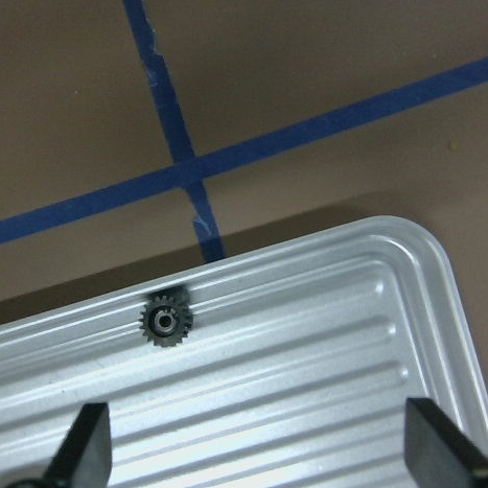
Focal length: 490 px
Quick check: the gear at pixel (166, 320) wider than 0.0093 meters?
yep
